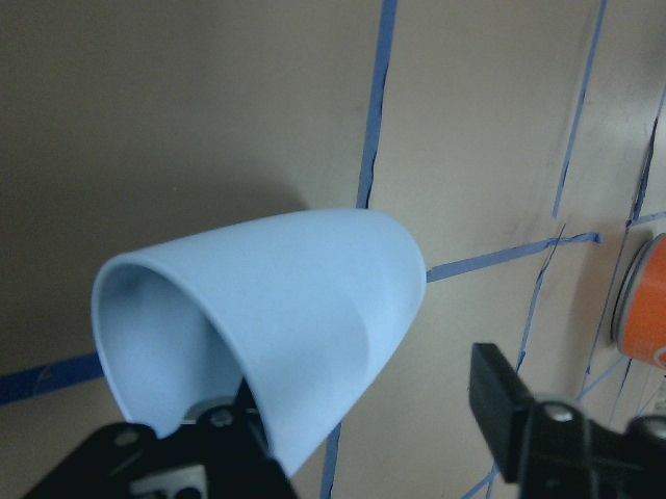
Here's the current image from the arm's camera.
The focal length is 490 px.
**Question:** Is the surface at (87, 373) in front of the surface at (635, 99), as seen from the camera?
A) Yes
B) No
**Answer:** A

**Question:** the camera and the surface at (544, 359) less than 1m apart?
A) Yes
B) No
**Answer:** A

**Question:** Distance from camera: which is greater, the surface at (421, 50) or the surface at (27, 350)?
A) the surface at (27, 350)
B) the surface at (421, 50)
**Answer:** B

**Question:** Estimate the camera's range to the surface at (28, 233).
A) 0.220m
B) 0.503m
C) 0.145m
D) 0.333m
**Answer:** C

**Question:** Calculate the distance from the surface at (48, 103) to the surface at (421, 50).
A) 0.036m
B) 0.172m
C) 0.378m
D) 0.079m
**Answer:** B

